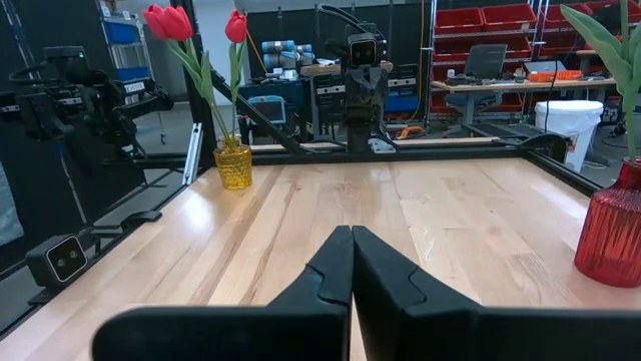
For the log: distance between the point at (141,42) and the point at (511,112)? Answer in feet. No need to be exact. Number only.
15
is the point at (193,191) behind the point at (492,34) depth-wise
Nope
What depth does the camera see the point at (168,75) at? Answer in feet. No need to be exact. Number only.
15
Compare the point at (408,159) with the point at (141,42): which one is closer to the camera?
point at (408,159)
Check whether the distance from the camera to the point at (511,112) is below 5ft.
Nope
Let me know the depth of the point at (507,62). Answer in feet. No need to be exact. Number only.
13
